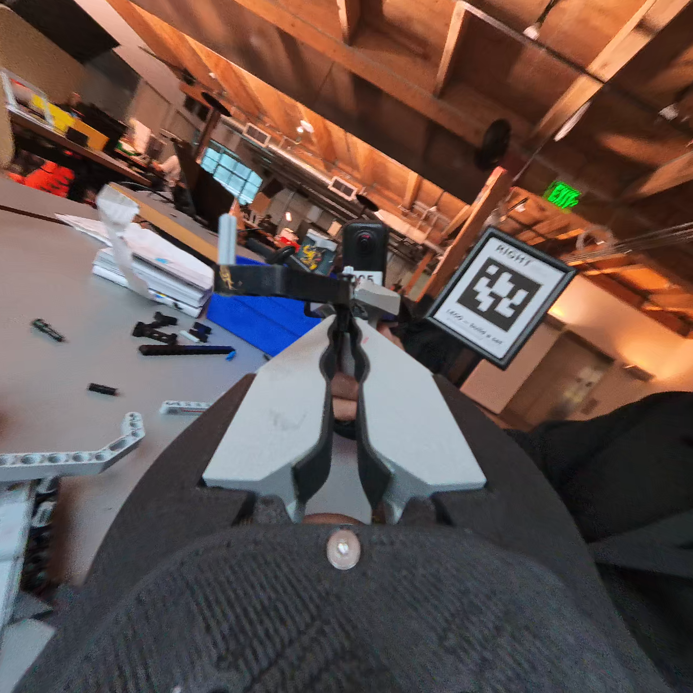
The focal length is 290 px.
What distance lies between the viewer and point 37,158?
2172 millimetres

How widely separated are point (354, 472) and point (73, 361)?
251 mm

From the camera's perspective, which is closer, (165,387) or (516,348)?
(165,387)

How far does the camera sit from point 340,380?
0.232 metres

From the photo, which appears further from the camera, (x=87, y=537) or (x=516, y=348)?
(x=516, y=348)

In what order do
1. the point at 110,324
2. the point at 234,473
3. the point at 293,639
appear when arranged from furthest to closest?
the point at 110,324 → the point at 234,473 → the point at 293,639

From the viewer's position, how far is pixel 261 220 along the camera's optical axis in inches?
159.19

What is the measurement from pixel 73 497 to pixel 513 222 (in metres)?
5.994

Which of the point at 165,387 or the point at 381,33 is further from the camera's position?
the point at 381,33

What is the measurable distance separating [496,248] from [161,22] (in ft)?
23.048

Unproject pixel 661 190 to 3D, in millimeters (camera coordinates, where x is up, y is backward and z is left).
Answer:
(1537, -2856, -3097)

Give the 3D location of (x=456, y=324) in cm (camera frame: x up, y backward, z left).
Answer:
(5.9, -77.7, -29.3)

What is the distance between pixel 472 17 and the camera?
2676 mm

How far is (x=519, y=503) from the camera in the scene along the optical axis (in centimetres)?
6.0

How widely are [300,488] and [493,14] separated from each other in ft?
13.336

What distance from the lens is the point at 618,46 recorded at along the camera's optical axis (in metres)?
2.062

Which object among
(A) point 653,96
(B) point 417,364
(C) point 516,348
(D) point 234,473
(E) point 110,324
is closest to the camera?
(D) point 234,473

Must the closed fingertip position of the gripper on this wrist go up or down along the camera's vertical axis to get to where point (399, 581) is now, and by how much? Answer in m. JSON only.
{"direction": "down", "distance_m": 0.052}

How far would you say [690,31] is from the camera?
198.5 centimetres

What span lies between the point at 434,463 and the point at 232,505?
45 mm

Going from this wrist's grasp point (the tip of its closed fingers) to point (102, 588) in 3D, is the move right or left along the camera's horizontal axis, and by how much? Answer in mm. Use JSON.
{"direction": "left", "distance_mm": 40}

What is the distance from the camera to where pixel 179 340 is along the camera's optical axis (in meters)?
0.338

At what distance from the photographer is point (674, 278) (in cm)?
349.3

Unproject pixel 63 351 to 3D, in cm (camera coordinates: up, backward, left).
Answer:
(-0.4, -22.2, 21.6)

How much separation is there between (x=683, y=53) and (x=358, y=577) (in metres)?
3.853

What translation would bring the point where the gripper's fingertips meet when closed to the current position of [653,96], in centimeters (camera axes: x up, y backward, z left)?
(207.9, -228.4, -257.6)

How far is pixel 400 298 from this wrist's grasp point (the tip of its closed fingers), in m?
0.066
